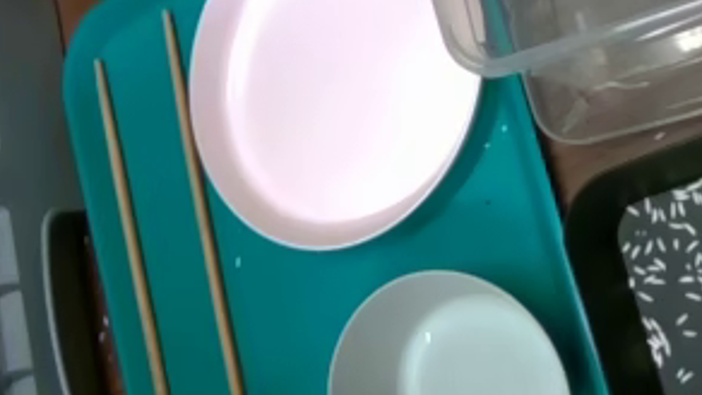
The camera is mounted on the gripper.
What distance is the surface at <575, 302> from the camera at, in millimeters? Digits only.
325
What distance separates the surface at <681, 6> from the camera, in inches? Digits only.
9.2
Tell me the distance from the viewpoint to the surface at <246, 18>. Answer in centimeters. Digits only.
45.8
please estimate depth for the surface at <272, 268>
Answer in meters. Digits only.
0.453
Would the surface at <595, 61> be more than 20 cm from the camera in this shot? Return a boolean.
True
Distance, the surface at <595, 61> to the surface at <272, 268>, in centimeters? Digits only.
21.7
